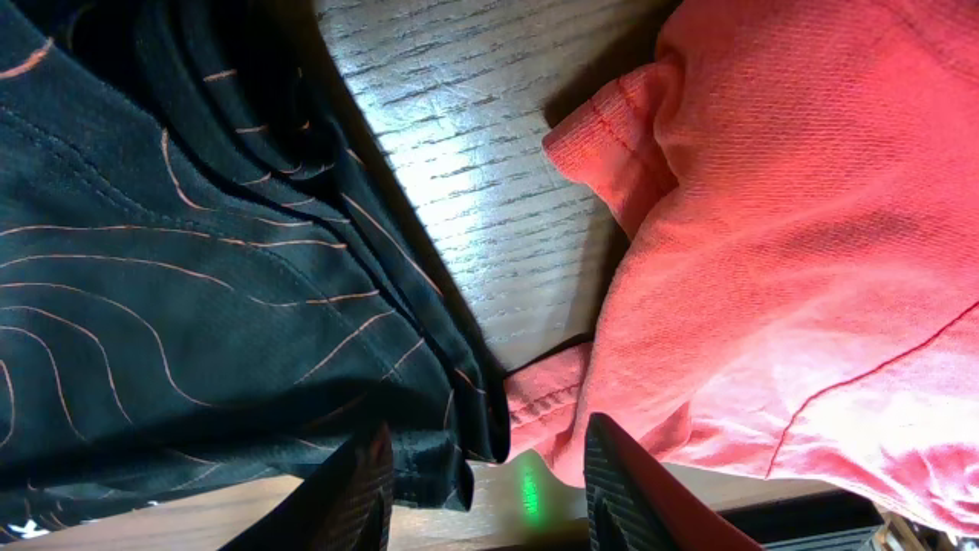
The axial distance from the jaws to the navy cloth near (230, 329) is 4.7 cm.
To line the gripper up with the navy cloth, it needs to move 7.1 cm to the left.
